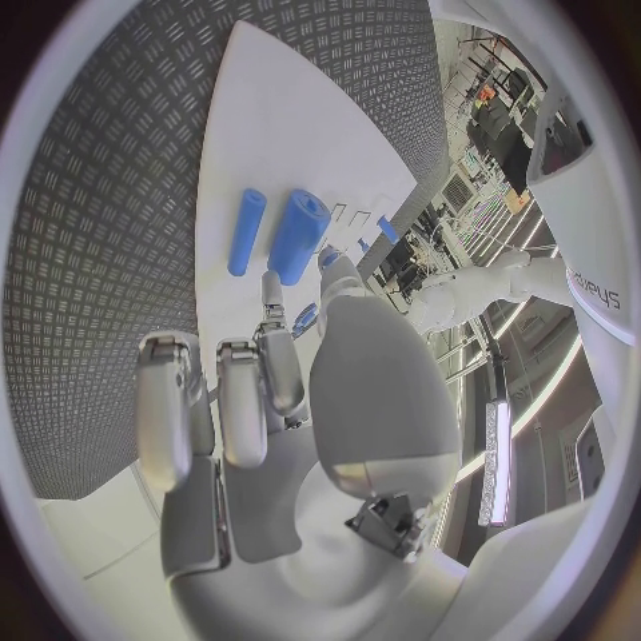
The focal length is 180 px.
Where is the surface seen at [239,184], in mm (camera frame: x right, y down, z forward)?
(-43, -63, 89)

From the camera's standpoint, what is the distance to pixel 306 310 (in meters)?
0.399

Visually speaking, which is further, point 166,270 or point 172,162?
point 166,270

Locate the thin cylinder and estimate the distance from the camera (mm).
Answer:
[246,231], 99 mm

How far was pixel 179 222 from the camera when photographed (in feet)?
0.262

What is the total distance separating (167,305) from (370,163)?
0.700ft

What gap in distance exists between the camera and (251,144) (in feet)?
0.249

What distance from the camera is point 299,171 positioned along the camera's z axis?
11.1 cm

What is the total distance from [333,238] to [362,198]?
0.198 feet

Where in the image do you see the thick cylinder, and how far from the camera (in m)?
(298, 237), 0.121 m

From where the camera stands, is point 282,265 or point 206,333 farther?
point 206,333

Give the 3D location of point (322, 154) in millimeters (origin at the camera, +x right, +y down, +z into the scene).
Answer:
(6, -98, 111)

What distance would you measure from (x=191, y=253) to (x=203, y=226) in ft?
0.066

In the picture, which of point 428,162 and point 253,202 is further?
point 428,162

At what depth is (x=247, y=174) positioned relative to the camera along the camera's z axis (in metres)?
0.088

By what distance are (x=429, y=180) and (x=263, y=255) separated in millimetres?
447

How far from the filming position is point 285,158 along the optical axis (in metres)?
0.096

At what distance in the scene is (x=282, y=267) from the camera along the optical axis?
140mm

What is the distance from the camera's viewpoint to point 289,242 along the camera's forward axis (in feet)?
0.411
